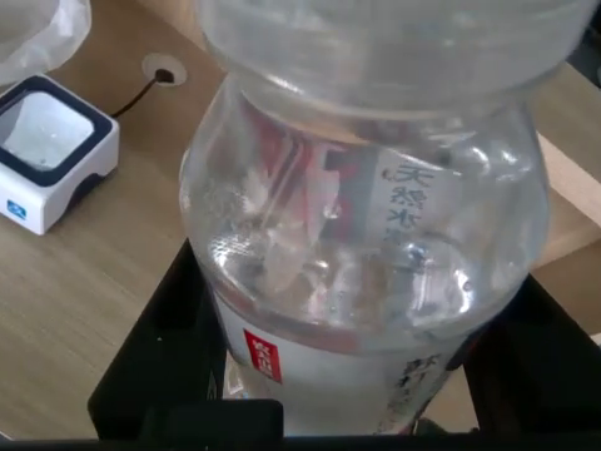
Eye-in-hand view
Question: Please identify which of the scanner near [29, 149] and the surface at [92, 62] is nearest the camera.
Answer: The scanner near [29, 149].

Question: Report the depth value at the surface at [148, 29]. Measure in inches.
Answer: Around 21.3 inches.

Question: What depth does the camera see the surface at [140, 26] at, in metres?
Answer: Around 0.536 metres.

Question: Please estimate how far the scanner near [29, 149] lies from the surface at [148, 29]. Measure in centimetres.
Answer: Around 28.7 centimetres.

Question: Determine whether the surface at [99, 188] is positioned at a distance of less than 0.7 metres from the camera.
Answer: Yes.

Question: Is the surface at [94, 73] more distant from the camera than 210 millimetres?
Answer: Yes.

